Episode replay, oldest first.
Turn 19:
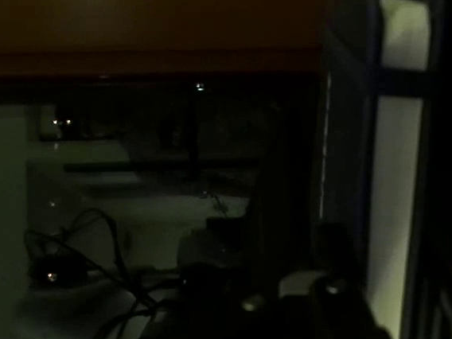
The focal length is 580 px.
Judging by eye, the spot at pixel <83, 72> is 0.409 m from the camera.
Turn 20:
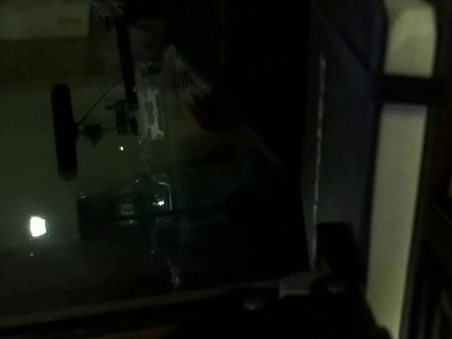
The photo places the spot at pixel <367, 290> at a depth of 0.135 m.
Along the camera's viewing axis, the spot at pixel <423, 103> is 0.117 m out.
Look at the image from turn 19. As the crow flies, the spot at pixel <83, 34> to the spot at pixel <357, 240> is 0.270 m.
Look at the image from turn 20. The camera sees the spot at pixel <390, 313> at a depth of 0.137 m.
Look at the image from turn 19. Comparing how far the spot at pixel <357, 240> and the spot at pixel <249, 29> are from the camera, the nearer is the spot at pixel <357, 240>.
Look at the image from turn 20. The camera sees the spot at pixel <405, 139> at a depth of 0.120 m.
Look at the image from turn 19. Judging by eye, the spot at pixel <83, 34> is 0.371 m from the camera.
